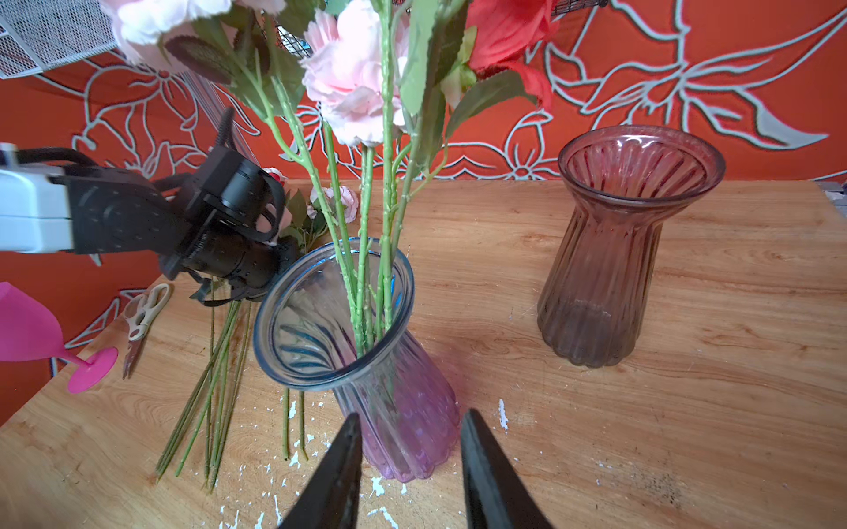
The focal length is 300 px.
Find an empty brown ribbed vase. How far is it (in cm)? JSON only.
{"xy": [610, 256], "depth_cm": 24.0}
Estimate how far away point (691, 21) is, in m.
0.39
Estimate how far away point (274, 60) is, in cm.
15.4
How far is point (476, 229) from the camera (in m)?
0.53
